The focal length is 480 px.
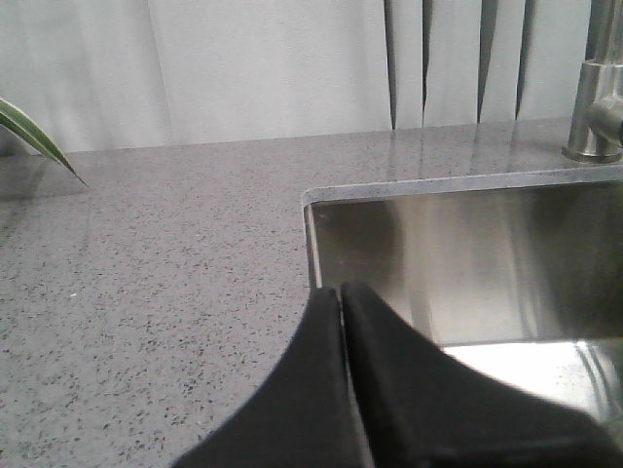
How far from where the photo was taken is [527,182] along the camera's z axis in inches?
17.78

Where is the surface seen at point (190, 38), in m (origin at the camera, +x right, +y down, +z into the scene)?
(-0.126, -0.201, 0.555)

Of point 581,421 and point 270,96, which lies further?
point 270,96

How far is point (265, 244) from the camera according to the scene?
1.150 ft

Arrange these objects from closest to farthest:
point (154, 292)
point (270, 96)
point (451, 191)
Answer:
point (154, 292)
point (451, 191)
point (270, 96)

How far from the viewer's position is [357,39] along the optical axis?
0.541 metres

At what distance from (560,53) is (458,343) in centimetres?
34.9

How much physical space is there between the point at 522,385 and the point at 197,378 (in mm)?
275

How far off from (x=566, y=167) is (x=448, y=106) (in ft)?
0.525

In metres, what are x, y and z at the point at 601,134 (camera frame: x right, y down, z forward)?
(0.265, -0.070, 0.424)

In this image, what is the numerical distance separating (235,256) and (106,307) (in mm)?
88

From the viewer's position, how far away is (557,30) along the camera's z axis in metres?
0.541

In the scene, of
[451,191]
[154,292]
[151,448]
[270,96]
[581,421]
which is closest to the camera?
[581,421]

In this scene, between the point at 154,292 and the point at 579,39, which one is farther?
the point at 579,39

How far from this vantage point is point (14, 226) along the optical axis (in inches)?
16.34

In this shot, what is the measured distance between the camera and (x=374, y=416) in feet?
0.231

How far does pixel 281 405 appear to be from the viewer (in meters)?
0.067

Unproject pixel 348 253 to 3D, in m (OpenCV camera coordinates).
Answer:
(0.046, 0.039, 0.460)

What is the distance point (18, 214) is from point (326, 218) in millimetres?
280

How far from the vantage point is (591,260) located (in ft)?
1.672

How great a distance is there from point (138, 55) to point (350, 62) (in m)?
0.242

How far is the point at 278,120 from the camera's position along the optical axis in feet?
1.884

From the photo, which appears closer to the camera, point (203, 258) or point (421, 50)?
point (203, 258)
